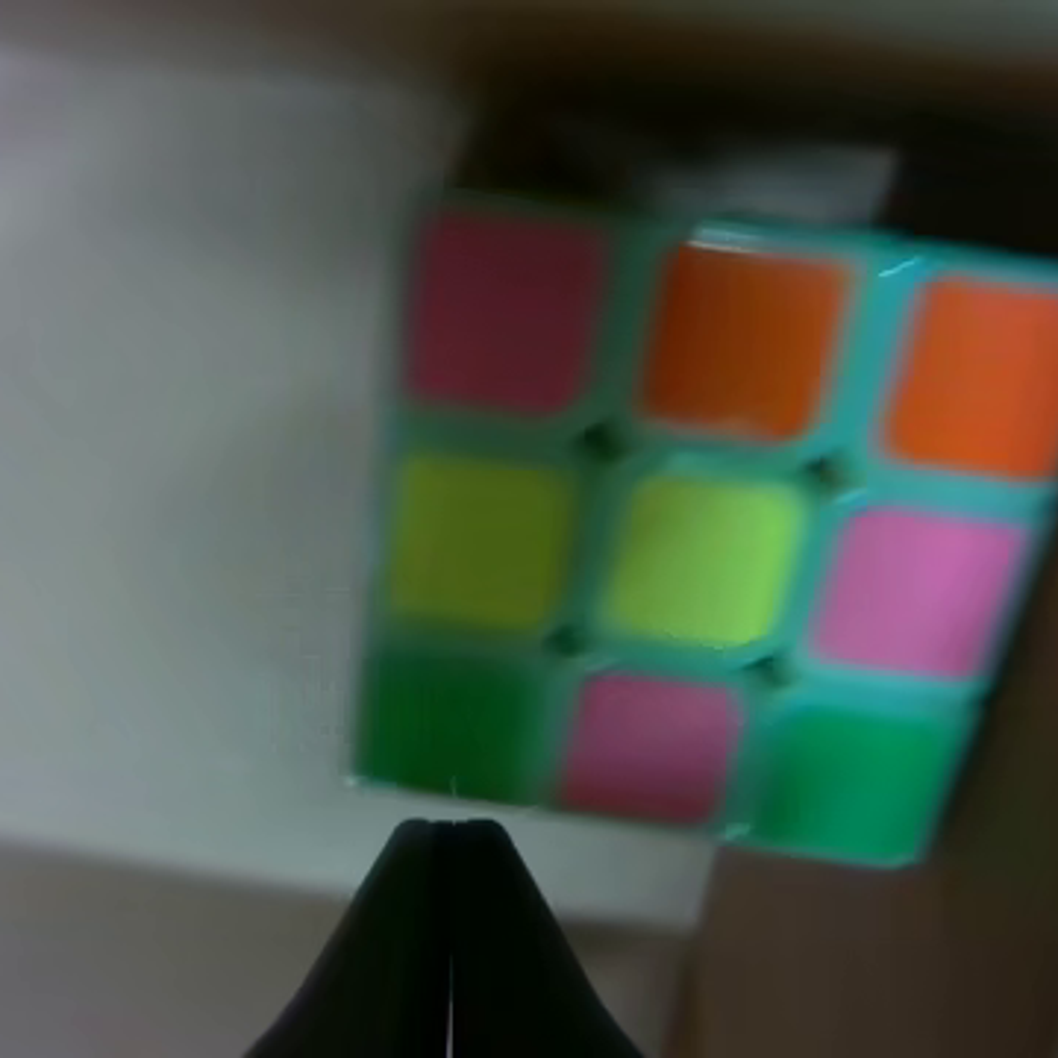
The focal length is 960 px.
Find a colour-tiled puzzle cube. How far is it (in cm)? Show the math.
Location: (742, 415)
Edges: (384, 467), (1028, 574)
Apparent span = √((1028 - 384)² + (574 - 467)²) = 653 px
Physical span ≈ 5.4 cm
Distance from the camera = focal length · physical span / apparent span = 960 · 5.4 / 653 = 7.9 cm
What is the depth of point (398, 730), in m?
0.088
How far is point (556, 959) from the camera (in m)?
0.065
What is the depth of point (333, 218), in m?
0.128
